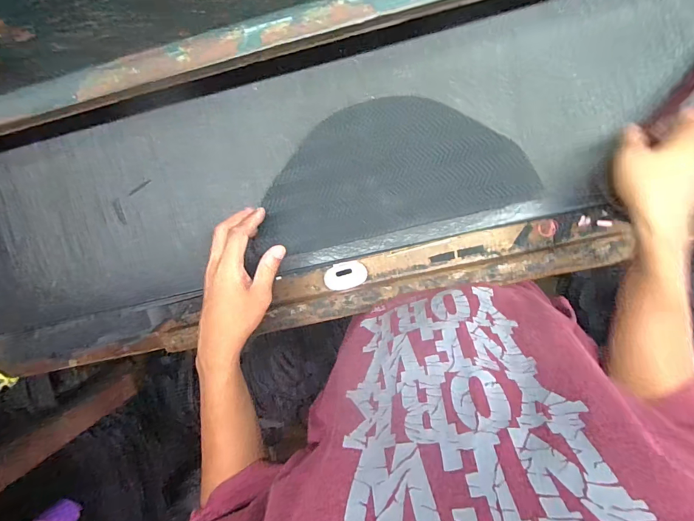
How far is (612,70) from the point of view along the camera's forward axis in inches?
18.05

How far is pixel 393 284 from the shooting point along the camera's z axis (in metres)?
0.54

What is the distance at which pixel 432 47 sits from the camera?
46.9 centimetres

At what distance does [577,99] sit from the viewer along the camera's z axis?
467mm

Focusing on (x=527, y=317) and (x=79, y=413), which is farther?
(x=79, y=413)

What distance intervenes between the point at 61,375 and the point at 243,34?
1277mm

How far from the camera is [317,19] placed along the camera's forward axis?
1.292ft

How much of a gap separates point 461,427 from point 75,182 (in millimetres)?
588

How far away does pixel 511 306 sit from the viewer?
424 mm

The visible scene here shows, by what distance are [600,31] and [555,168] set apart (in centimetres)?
16.7

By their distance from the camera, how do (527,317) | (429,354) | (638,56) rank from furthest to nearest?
(638,56) → (527,317) → (429,354)

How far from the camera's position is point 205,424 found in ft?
1.37

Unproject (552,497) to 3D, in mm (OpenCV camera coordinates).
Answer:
(117, 135, 210)

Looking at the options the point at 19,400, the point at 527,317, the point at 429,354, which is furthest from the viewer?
the point at 19,400

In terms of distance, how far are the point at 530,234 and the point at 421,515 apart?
0.44m

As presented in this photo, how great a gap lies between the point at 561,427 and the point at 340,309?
340 mm

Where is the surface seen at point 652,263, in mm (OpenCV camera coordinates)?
(290, 3, 351)

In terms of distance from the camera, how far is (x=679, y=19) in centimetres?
44.3

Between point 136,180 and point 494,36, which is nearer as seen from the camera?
point 494,36

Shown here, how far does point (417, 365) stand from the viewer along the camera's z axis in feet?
1.16

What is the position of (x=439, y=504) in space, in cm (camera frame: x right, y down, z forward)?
(5.6, 14.8, 22.4)

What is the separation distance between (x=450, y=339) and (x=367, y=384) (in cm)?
9.4

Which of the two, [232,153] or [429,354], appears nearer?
[429,354]
